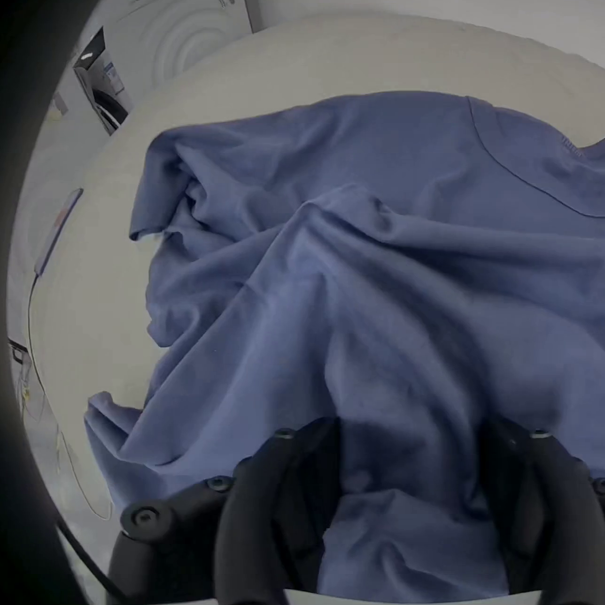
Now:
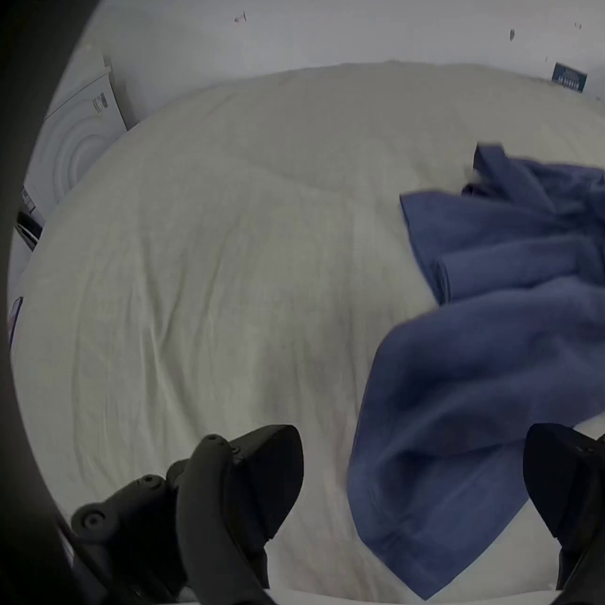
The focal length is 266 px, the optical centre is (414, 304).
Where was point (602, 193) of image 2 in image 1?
moved
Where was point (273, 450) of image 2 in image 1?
on the gripper
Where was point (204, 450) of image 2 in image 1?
on the gripper
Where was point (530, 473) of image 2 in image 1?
on the gripper
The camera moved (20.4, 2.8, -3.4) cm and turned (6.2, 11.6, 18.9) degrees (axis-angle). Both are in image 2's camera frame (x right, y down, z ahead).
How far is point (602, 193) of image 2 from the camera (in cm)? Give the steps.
In image 1: it moved, so can't triangulate
Depth: about 20.3 cm
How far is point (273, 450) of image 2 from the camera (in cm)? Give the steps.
In image 1: it moves with the camera, so can't triangulate
Depth: about 7.3 cm
